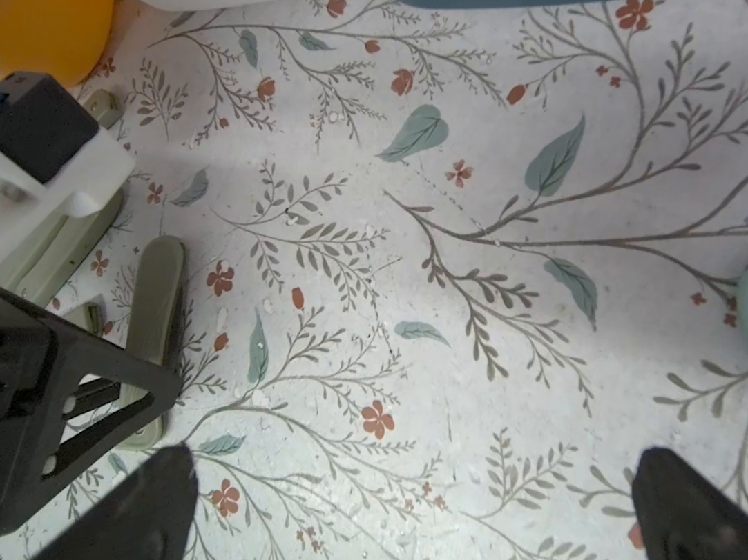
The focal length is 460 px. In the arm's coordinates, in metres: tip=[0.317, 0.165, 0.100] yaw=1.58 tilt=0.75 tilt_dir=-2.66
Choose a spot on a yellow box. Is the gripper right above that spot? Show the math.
Yellow box: at (50, 12)
Spot straight below the gripper: (508, 399)
Offset right in the picture ≈ -0.238 m
Offset up in the picture ≈ 0.178 m
Picture right, in the arm's axes = (cos(yaw), sin(yaw)) = (cos(1.58), sin(1.58)) = (-0.009, 1.000)
Picture up, in the arm's axes = (-sin(yaw), cos(yaw)) = (-1.000, -0.009)
Move = offset right × picture right + offset up × picture up = -0.238 × (-0.009, 1.000) + 0.178 × (-1.000, -0.009) = (-0.176, -0.240) m
Goal = tip + move = (0.317, 0.165) + (-0.176, -0.240) = (0.141, -0.075) m
Distance to move = √((-0.176)² + (-0.240)²) = 0.298 m
Lined up (within 0.02 m)? 0.298 ≥ 0.02, so no
